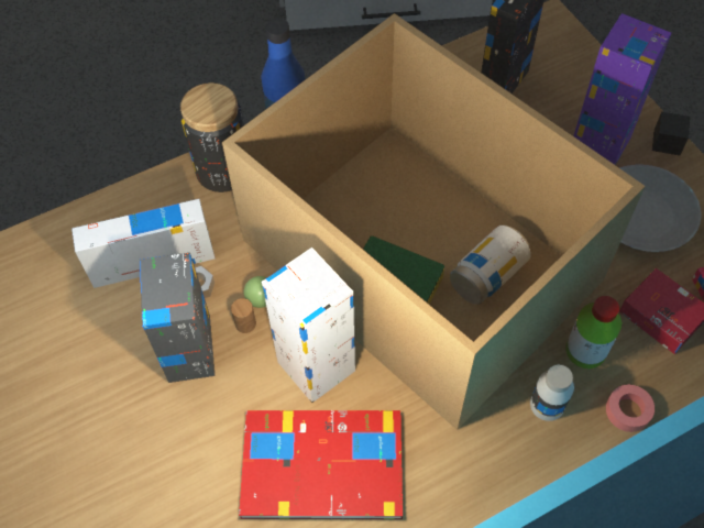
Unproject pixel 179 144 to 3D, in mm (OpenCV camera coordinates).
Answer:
(-411, -285, 2196)

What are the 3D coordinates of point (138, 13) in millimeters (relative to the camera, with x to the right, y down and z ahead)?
(-564, -660, 2422)

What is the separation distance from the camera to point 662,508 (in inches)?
51.03

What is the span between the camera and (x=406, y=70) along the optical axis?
1259 mm

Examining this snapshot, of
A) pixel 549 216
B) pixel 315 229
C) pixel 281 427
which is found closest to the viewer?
pixel 315 229

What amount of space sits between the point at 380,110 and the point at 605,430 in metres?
0.54

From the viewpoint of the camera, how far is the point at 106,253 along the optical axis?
1.20 meters

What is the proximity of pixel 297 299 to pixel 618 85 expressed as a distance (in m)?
0.54

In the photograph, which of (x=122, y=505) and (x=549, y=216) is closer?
(x=122, y=505)

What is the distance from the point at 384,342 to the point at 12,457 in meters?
0.48

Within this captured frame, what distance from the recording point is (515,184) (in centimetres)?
124.0

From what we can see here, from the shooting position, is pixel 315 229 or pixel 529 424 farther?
pixel 529 424

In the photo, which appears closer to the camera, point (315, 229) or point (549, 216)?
point (315, 229)

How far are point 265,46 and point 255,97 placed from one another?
170 millimetres

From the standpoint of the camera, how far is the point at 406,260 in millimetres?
1234

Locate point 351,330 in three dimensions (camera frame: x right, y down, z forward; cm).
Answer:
(-0.1, 7.8, 108.2)

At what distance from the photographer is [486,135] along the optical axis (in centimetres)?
121.7

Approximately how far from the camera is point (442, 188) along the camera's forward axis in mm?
1331

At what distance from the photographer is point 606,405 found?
115.5 cm

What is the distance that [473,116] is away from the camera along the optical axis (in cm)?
121.0

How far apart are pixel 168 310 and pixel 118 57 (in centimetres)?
146.5

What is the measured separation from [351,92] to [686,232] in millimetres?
500

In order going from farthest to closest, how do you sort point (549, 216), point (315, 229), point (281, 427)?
point (549, 216), point (281, 427), point (315, 229)
